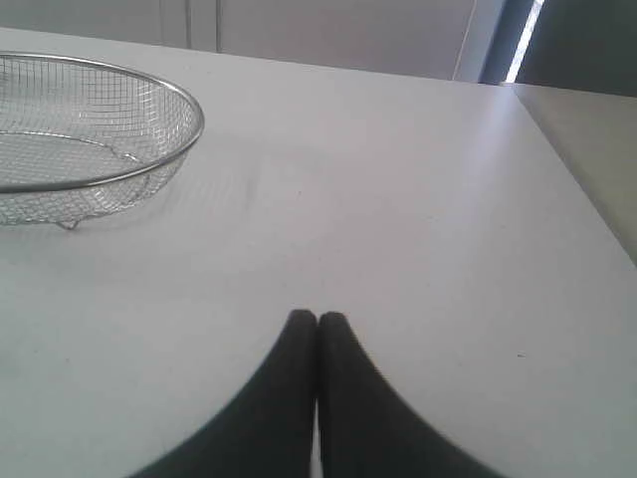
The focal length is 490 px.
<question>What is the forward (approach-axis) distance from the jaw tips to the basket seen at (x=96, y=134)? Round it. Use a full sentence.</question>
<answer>In the gripper's forward direction, the gap from the tips to the basket seen at (x=96, y=134) measures 38 cm.</answer>
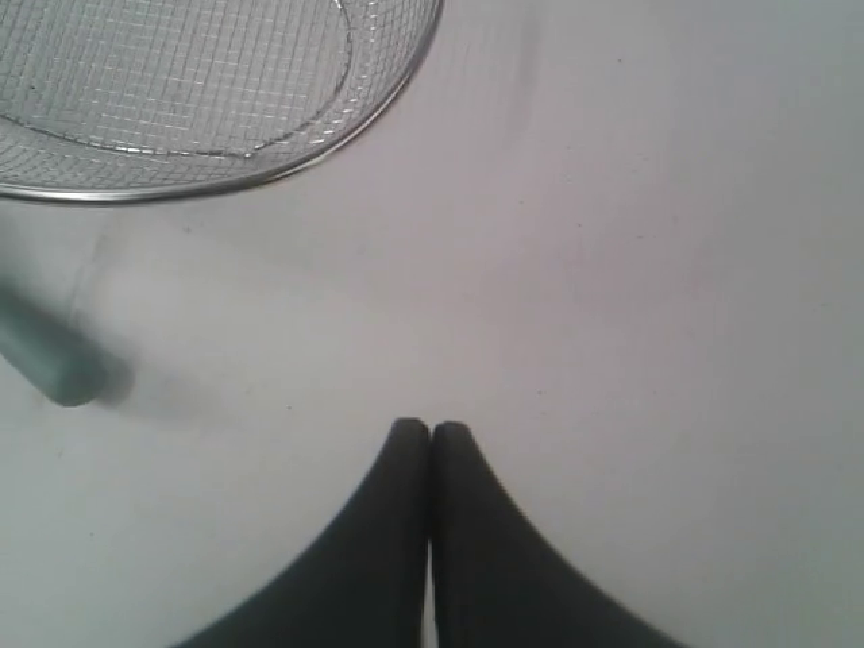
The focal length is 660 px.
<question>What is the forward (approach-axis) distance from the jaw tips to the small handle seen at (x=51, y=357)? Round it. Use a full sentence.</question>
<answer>In the gripper's forward direction, the gap from the tips to the small handle seen at (x=51, y=357) measures 16 cm.</answer>
